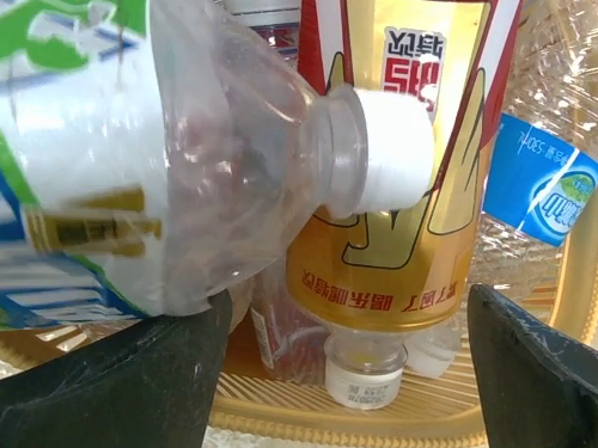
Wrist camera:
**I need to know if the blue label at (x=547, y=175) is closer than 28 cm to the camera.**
Yes

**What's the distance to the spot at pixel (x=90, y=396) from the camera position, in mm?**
The depth is 81 mm.

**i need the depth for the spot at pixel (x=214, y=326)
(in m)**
Roughly 0.137 m.

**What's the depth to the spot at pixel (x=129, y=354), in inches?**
Looks like 3.8 in.

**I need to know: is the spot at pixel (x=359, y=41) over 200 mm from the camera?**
No

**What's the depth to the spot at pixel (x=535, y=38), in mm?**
It's 199 mm away.

